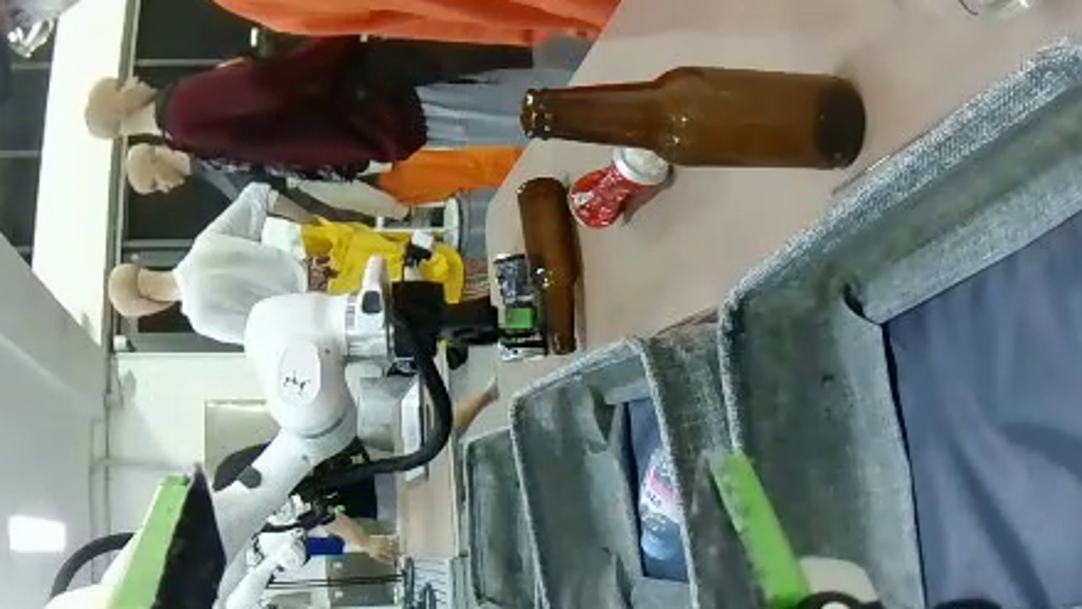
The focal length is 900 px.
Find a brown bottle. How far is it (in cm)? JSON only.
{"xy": [693, 117], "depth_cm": 44.2}
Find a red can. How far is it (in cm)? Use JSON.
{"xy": [595, 186], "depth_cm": 77.4}
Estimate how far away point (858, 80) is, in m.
0.458
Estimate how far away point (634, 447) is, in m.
0.775
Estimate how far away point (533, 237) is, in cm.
96.0
